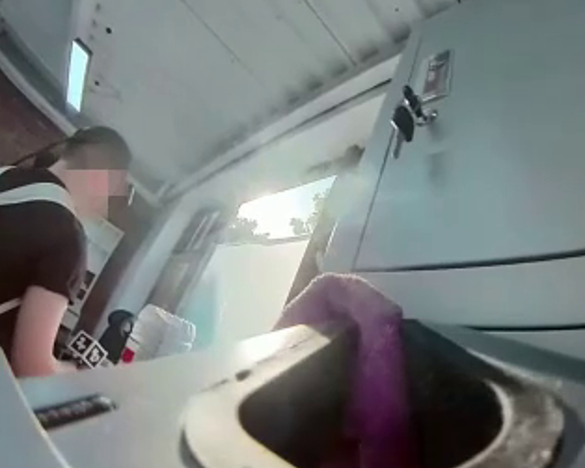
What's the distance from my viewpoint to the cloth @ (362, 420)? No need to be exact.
10 centimeters
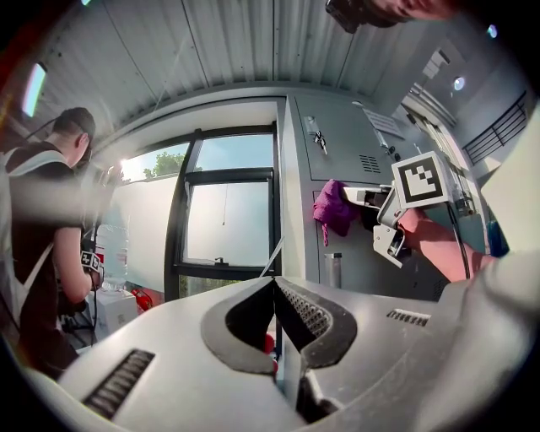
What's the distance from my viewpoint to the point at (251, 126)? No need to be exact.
131 centimeters
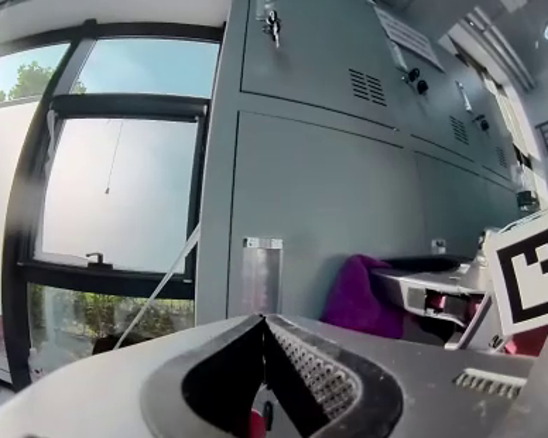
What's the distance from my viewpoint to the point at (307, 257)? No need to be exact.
23 centimeters
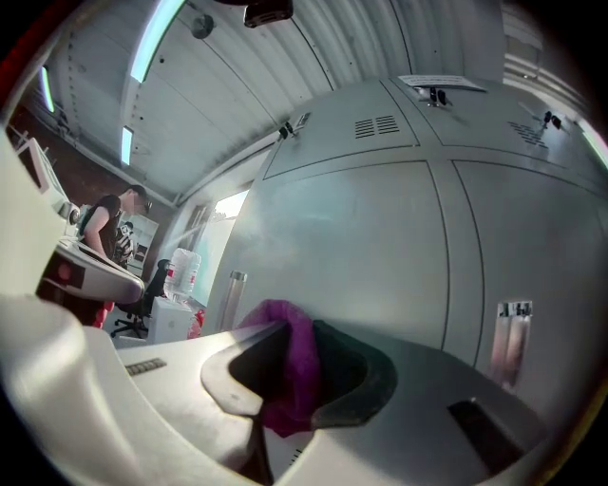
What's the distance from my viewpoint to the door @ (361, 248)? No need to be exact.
12 centimeters
